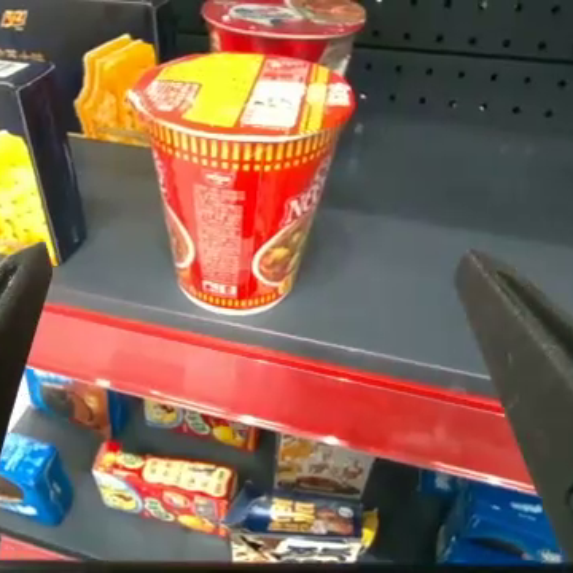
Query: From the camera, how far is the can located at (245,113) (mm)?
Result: 210 millimetres
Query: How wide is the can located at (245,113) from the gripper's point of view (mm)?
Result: 76 millimetres
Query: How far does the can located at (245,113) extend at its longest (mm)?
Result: 121 millimetres
